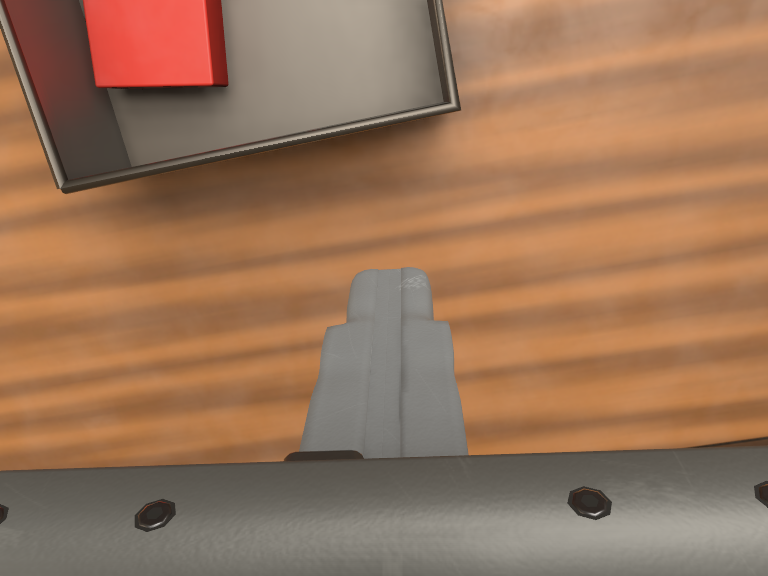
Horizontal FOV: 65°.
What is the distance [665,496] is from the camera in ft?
0.223

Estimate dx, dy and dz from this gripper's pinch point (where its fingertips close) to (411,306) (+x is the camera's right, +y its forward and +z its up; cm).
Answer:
(0.4, -2.5, -0.1)

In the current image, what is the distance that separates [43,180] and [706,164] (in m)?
0.489

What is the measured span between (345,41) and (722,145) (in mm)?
273

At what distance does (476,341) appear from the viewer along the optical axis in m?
0.474

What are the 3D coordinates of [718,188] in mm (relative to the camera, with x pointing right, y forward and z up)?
(240, 429, 71)

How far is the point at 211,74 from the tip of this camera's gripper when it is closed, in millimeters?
290

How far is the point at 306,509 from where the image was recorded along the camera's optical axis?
0.229 feet

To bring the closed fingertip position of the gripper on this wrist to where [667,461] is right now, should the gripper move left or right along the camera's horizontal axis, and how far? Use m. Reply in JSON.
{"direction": "right", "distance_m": 0.032}

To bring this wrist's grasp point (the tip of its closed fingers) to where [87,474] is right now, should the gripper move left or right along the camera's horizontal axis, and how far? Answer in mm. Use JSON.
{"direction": "left", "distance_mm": 41}

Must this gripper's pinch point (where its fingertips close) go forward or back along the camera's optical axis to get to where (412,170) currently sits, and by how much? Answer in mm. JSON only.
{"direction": "forward", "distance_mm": 273}

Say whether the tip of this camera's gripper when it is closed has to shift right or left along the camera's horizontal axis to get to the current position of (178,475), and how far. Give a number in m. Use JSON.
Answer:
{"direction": "left", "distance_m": 0.028}

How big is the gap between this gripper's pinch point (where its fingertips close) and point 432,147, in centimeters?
28.9

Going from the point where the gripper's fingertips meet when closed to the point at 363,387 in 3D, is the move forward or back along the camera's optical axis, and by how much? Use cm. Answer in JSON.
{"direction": "back", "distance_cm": 5.3}

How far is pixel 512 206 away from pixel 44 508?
0.402m

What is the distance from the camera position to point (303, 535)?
6.6 centimetres

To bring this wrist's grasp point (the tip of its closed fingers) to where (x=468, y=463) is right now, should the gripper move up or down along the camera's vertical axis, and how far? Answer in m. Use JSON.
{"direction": "down", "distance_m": 0.018}

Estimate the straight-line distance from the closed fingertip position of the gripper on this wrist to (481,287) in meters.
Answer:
0.306

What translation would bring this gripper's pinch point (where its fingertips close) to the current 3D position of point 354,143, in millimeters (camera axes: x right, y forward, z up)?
(-24, 270, 108)

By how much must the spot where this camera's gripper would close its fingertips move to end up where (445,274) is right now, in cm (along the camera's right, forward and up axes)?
(4.5, 29.5, 1.4)
